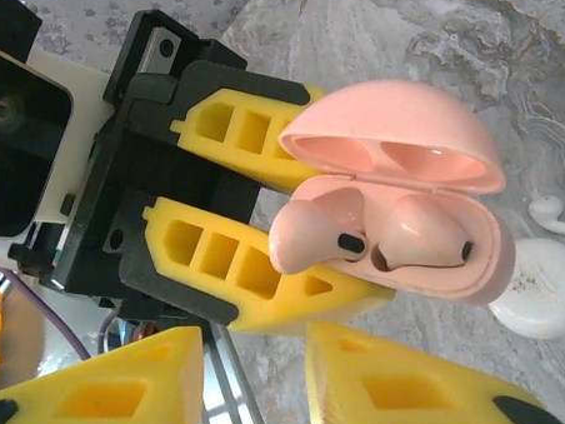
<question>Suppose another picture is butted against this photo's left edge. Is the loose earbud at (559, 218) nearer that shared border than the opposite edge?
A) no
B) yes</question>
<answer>A)</answer>
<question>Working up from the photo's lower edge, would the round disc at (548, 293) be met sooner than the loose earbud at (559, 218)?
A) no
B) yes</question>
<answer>B)</answer>
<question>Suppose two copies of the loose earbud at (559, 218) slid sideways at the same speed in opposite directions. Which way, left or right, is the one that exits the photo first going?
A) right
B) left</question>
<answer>A)</answer>
